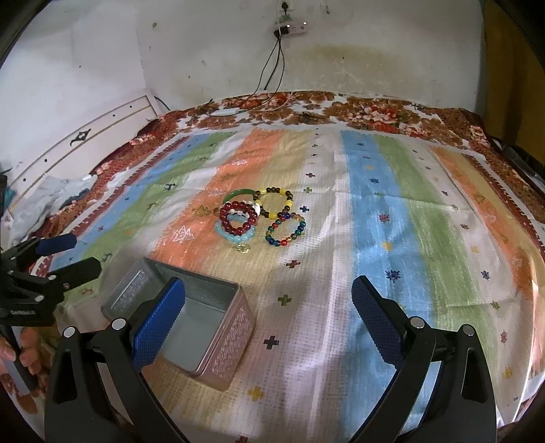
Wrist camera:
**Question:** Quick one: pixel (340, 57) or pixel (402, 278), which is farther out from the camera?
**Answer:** pixel (340, 57)

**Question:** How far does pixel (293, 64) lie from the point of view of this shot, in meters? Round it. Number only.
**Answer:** 0.83

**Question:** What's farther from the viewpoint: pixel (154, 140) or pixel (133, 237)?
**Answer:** pixel (154, 140)

